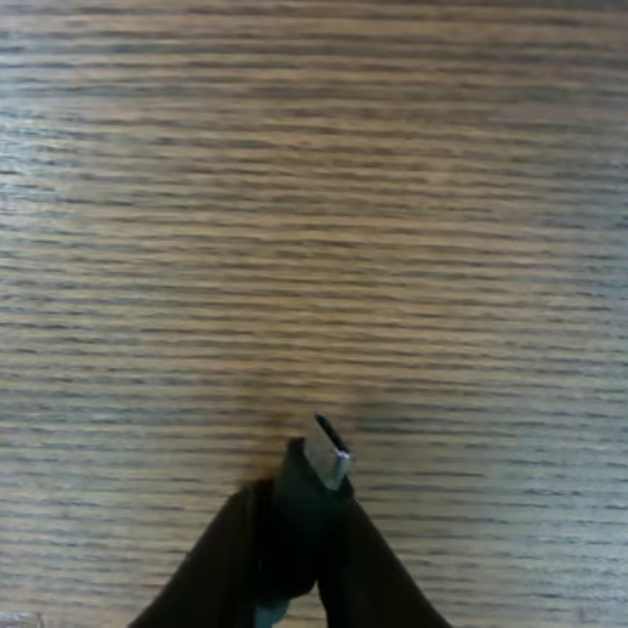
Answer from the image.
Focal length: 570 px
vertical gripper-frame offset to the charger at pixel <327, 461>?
Up by 0.6 in.
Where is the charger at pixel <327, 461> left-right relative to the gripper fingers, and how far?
Right by 0.2 in.
